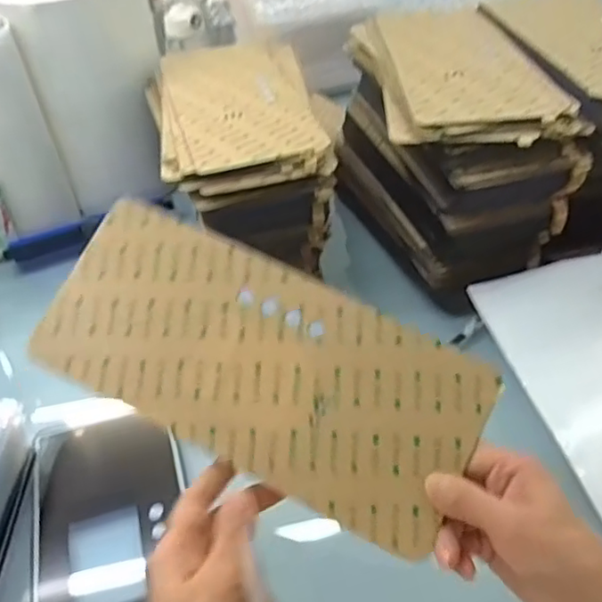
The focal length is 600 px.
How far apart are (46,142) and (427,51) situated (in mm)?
474

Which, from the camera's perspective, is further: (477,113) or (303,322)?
(477,113)

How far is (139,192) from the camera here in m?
0.874

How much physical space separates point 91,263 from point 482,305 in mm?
354

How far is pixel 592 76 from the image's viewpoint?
57.1 cm

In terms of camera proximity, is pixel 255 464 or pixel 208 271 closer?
pixel 255 464

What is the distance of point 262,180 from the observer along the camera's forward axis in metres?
0.554

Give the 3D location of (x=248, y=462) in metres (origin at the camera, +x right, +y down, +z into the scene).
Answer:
(-0.033, 0.100, 0.364)

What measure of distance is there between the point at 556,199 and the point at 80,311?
0.441 metres

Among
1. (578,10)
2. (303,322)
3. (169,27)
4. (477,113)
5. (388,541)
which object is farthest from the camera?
(169,27)

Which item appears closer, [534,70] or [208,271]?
[208,271]

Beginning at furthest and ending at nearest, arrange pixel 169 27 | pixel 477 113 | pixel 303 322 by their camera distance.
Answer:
pixel 169 27
pixel 477 113
pixel 303 322

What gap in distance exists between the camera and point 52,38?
2.319 ft

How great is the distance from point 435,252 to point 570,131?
0.535 ft

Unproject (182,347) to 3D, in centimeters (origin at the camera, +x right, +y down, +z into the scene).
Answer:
(-7.8, 3.1, 38.9)

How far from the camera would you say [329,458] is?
362 millimetres

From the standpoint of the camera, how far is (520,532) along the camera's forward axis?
332 mm

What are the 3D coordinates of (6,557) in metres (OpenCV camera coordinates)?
(-0.236, 0.206, 0.468)

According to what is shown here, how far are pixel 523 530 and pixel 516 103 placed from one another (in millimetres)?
380

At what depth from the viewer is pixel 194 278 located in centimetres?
40.3

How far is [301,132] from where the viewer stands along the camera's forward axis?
1.912 ft

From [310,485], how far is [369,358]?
87mm

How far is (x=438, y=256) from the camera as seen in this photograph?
0.618m
